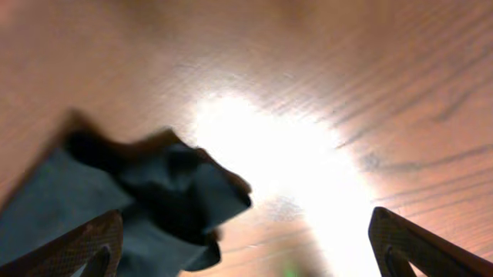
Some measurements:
the navy garment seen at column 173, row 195 forward separation from the jaw tips along the gripper's pointing direction = 8.2 cm
required lateral move for the navy garment = left
